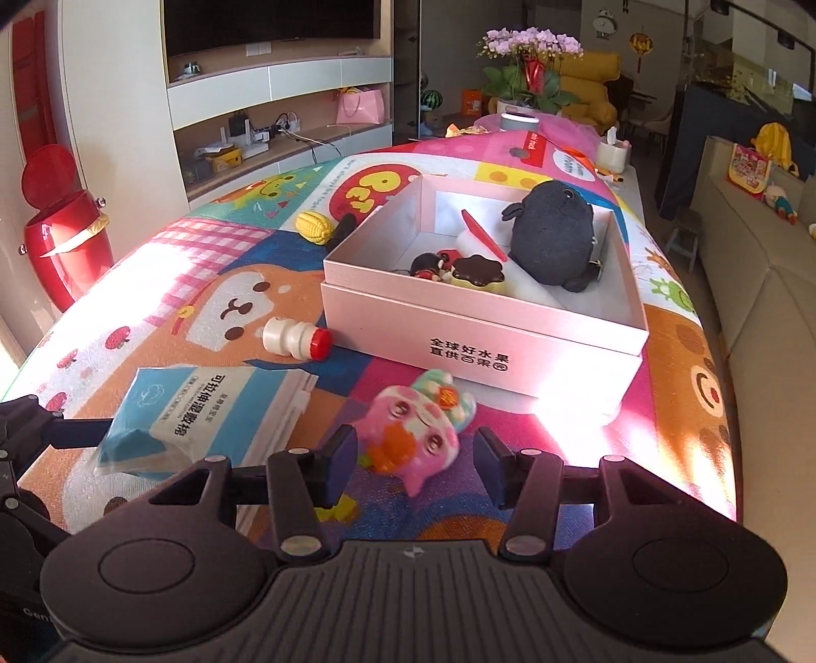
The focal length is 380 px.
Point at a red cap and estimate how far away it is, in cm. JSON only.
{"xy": [321, 344], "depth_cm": 23.7}
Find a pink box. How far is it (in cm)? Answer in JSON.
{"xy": [474, 352], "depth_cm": 22.4}
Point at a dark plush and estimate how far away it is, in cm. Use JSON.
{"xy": [556, 234], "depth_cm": 28.0}
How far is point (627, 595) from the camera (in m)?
0.04
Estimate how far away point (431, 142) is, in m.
0.50
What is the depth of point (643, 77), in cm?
338.8
